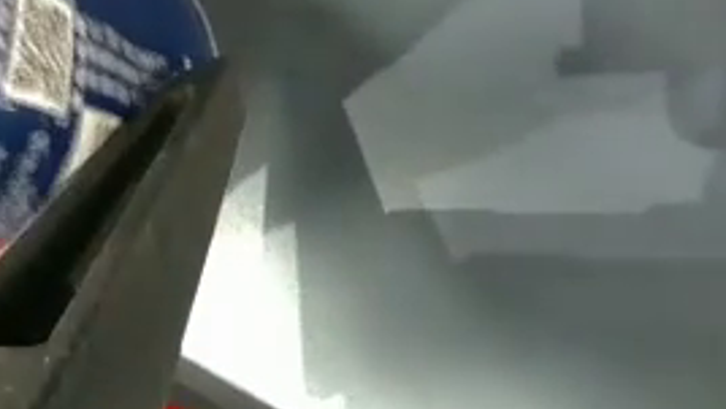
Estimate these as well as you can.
Tell me the distance from the camera to the point at <69, 253>. In centimeters, please.
9.7

Tell me how far into the scene the point at <98, 31> sits, measured from the camera. In centimeters, please.
10.7

From the viewpoint of this shot, is the point at <323, 320> under 9.1 centimetres away? Yes or no?
no

Work out how far the point at <326, 307> is from the camera's viewpoint. In centimeters, please.
14.5

Quick one: depth of the point at <404, 274>, in centimeters?
14.3

What's the depth of the point at <131, 85> in this frame, in centimeters?
11.4

